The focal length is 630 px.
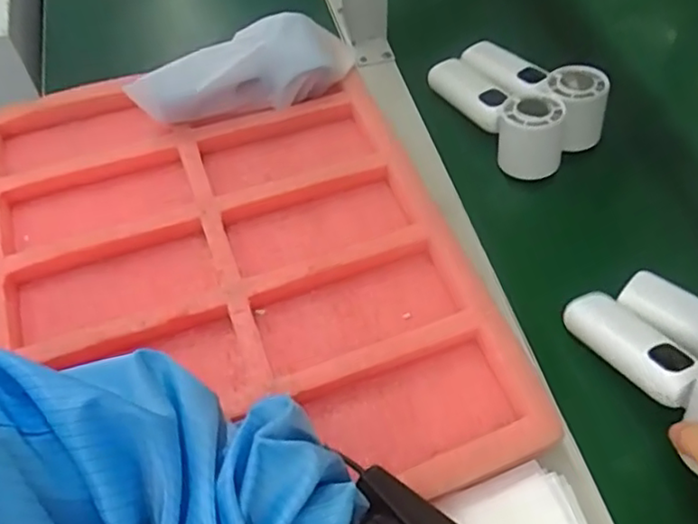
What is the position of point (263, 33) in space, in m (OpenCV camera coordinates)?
(-0.070, -0.188, 0.522)

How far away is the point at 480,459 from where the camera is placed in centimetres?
37.4

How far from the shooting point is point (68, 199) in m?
0.512

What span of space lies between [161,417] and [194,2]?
973mm

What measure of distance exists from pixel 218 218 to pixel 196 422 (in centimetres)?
20.4

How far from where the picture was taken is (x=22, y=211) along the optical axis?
501mm

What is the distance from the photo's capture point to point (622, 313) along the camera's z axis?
44.2cm

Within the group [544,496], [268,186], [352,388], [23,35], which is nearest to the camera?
[544,496]

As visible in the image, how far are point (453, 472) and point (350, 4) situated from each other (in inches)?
18.29

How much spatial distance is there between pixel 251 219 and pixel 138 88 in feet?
0.493

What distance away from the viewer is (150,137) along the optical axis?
20.86 inches

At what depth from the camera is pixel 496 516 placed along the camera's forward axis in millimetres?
368

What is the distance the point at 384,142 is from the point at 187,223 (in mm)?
186

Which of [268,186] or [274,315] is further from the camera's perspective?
[268,186]

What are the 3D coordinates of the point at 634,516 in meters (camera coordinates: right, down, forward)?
(0.201, 0.179, 0.432)

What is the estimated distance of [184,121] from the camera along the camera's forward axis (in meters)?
0.535

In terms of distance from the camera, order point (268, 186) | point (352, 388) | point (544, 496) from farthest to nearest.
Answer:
point (268, 186) → point (352, 388) → point (544, 496)

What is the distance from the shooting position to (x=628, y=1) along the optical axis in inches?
36.38

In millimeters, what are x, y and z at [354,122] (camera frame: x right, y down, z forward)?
(5, -125, 561)

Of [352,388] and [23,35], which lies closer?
[352,388]

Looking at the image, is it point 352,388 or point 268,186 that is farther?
point 268,186

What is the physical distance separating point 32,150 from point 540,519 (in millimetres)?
475

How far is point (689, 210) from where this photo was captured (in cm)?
80.9
